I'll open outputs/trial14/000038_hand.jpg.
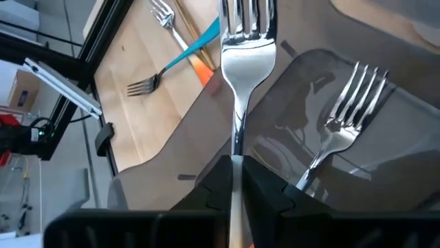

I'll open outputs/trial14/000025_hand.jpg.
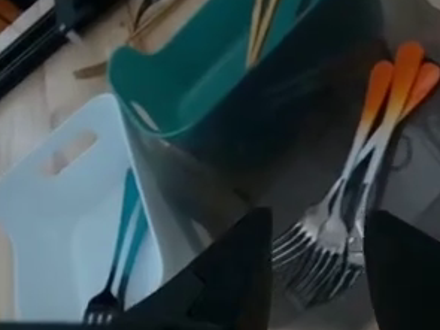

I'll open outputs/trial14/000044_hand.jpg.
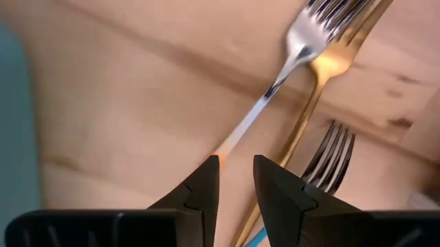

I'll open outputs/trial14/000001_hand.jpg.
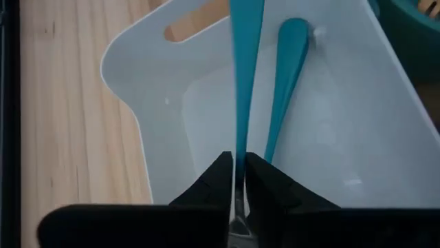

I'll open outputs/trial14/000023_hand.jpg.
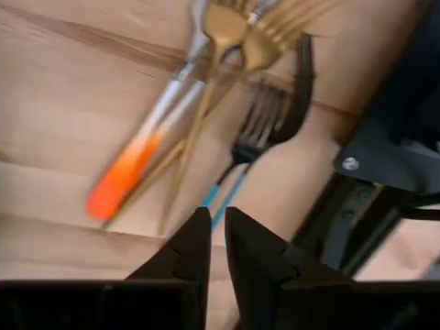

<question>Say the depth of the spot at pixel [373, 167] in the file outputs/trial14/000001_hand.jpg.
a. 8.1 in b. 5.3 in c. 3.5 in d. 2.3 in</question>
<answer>b.</answer>
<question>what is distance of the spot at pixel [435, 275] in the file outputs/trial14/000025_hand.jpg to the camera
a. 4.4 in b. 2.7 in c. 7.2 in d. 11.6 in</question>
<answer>b.</answer>
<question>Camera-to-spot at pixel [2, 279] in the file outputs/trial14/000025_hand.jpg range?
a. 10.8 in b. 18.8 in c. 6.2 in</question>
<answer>b.</answer>
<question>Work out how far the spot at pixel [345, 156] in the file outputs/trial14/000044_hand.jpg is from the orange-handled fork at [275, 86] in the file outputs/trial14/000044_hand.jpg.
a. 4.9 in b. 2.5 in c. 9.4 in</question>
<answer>b.</answer>
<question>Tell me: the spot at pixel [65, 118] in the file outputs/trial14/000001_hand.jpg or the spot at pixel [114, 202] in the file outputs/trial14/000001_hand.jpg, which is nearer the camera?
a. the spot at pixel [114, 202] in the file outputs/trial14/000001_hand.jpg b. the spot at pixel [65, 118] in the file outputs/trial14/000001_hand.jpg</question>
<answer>a.</answer>
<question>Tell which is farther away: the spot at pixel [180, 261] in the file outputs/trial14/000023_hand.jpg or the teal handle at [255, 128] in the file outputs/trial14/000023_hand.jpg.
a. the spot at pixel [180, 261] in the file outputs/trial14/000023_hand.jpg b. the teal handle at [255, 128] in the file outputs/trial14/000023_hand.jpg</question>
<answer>b.</answer>
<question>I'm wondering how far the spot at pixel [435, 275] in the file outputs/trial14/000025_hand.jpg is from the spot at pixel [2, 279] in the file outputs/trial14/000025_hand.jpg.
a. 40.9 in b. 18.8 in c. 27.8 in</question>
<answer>b.</answer>
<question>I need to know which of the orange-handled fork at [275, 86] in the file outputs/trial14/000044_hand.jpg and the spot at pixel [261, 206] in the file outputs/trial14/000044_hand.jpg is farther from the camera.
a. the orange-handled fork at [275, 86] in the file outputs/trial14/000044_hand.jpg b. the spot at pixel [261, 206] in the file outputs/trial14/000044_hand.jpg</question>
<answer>a.</answer>
